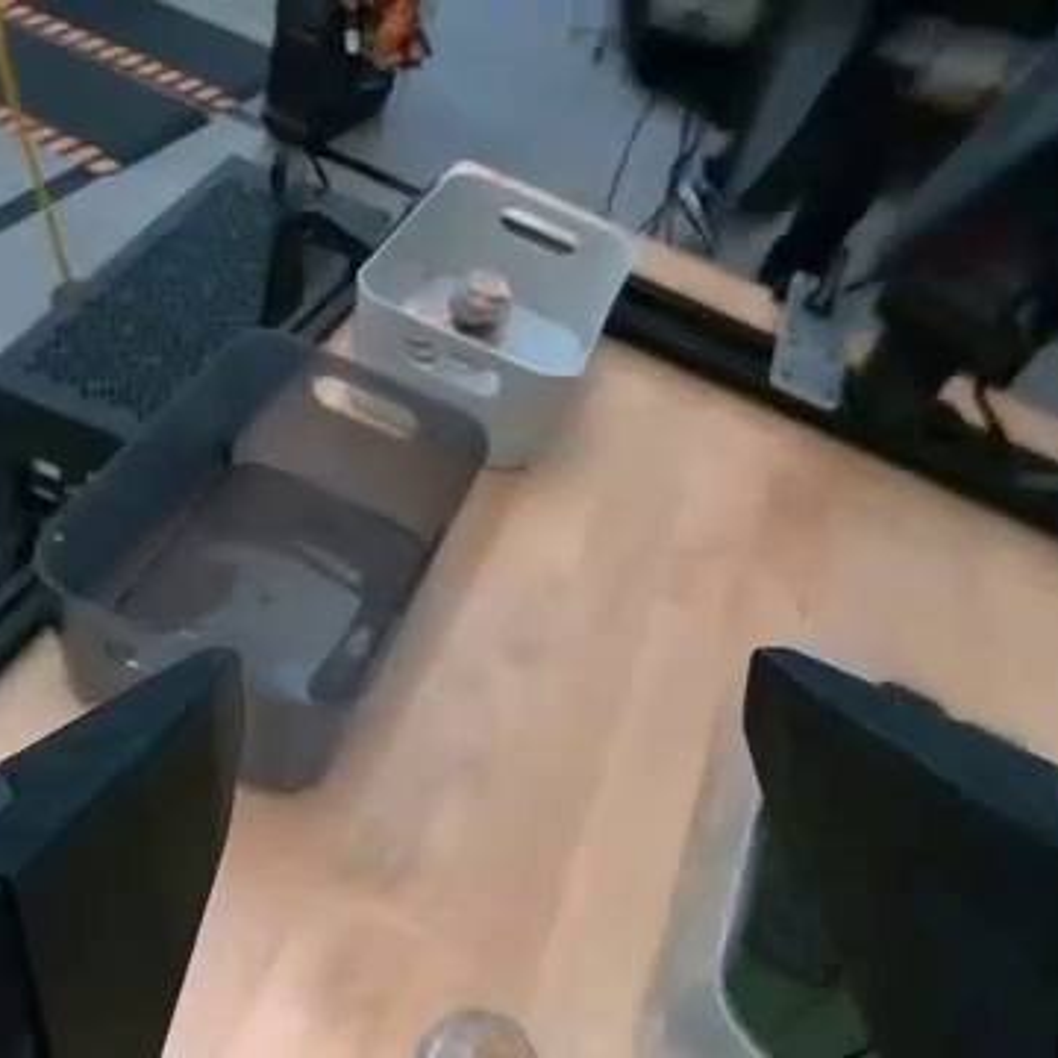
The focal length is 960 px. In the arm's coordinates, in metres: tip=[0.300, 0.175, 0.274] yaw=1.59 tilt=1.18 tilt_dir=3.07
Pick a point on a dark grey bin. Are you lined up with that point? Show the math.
Dark grey bin: pixel (265, 559)
Where the gripper would land if lowered straight down: below the picture
Offset right in the picture ~ -0.026 m
Offset up in the picture ~ 0.280 m
Picture right, in the arm's axes = (cos(yaw), sin(yaw)) = (cos(1.59), sin(1.59)) = (-0.019, 1.000)
Picture up, in the arm's axes = (-sin(yaw), cos(yaw)) = (-1.000, -0.019)
Move = offset right * picture right + offset up * picture up = -0.026 * (-0.019, 1.000) + 0.280 * (-1.000, -0.019) = (-0.280, -0.031) m
Goal = tip + move = (0.300, 0.175) + (-0.280, -0.031) = (0.020, 0.144) m
Distance to move = sqrt((-0.280)**2 + (-0.031)**2) = 0.282 m
Lined up (within 0.02 m)? 0.282 >= 0.02, so no
